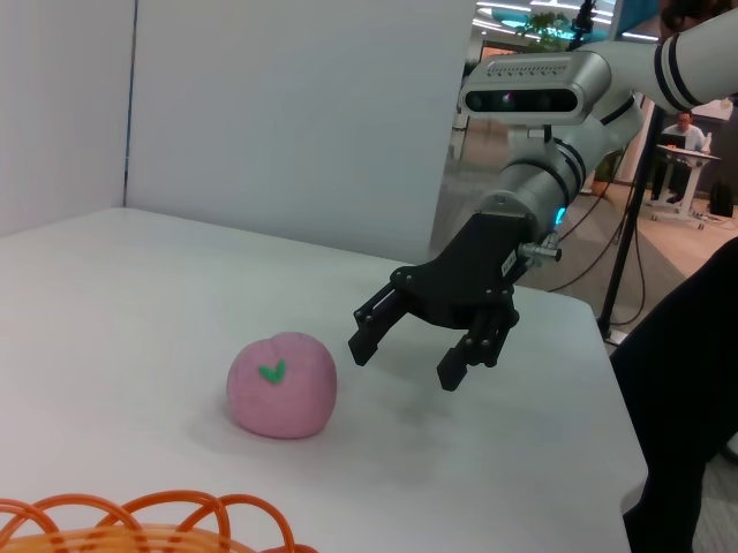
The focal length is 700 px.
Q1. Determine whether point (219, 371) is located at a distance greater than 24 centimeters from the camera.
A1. Yes.

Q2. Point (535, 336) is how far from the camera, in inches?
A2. 23.7 inches.

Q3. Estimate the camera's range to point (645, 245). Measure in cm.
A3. 339.8 centimeters.

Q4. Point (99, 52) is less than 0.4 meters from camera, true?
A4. No.

